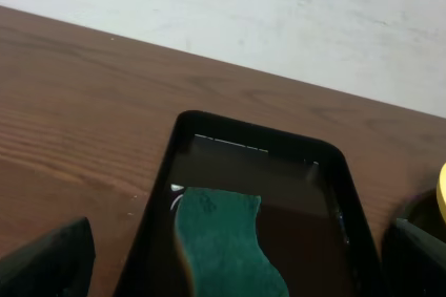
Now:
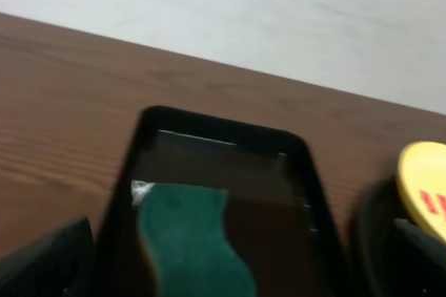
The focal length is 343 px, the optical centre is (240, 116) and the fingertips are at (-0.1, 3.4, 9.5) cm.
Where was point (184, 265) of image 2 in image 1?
[219, 270]
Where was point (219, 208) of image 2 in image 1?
[254, 214]
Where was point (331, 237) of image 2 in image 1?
[369, 251]
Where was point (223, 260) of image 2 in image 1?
[257, 267]
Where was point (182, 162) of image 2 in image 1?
[216, 167]
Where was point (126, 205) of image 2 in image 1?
[164, 207]
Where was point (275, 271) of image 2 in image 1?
[307, 281]
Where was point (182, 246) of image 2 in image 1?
[217, 250]
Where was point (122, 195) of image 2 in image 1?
[159, 197]
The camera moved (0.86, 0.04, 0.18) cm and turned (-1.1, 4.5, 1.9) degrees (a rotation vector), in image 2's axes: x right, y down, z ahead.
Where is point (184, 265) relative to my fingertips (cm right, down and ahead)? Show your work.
In image 1: (219, 270)
Lens distortion: small
Corrected for the turn = (219, 270) rotated by (1.1, -4.5, -1.9) degrees = (197, 264)
Disparity in x = 197 - 184 = 13 px
Pixels from centre = 197 - 240 = -43 px
Depth = (focal length * move right - pixels from centre * move ahead) / disparity = (343 * 0.86 - (-43) * 0.18) / 13 = (294.98 - (-7.74)) / 13 = 302.72 / 13 = 23.3 cm
Right of the camera = (x - centre x) * depth / focal length = (184 - 240) * 23.3 / 343 = -3.8 cm
Down from the camera = (y - centre y) * depth / focal length = (265 - 116) * 23.3 / 343 = 10.1 cm
Offset = (right, down, depth) - fingertips = (-3.8, 10.1, 23.3) - (-0.1, 3.4, 9.5) = (-3.7, 6.7, 13.8) cm
Would the fingertips close on that exact spot? no
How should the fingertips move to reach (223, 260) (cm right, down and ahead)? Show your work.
In image 1: (257, 267)
Lens distortion: small
Corrected for the turn = (257, 267) rotated by (1.1, -4.5, -1.9) degrees = (235, 259)
Disparity in x = 235 - 223 = 12 px
Pixels from centre = 235 - 240 = -5 px
Depth = (focal length * move right - pixels from centre * move ahead) / disparity = (343 * 0.86 - (-5) * 0.18) / 12 = (294.98 - (-0.9)) / 12 = 295.88 / 12 = 24.7 cm
Right of the camera ≈ -1.3 cm
Down from the camera ≈ 10.5 cm
Offset = (right, down, depth) - fingertips = (-1.3, 10.5, 24.7) - (-0.1, 3.4, 9.5) = (-1.2, 7.1, 15.2) cm
Would the fingertips close on that exact spot? no
